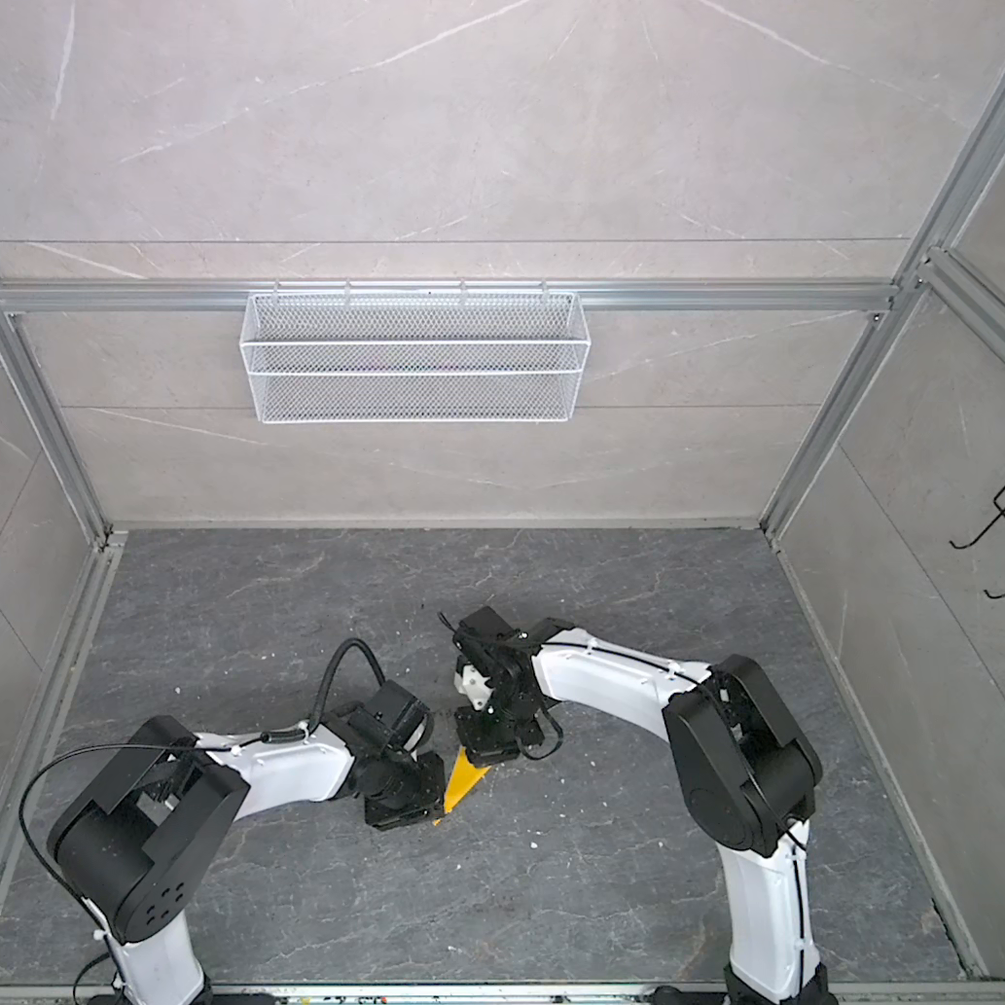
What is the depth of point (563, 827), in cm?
89.9
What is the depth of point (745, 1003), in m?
0.663
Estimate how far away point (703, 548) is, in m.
1.212
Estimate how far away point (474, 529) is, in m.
1.233
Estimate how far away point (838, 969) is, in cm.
79.5
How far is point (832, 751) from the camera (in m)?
0.966
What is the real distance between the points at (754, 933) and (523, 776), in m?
0.358
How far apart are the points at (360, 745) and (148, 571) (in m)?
0.645
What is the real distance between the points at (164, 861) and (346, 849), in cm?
44.4
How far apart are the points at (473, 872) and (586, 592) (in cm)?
49.0
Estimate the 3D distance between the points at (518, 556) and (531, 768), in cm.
38.7
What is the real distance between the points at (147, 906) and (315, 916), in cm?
40.7
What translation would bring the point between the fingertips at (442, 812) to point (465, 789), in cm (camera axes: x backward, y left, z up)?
-2.1, -3.2, 2.4
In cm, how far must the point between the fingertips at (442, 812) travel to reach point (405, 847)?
6.4
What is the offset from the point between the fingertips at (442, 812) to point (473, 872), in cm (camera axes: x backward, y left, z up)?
4.4, -3.5, -5.8
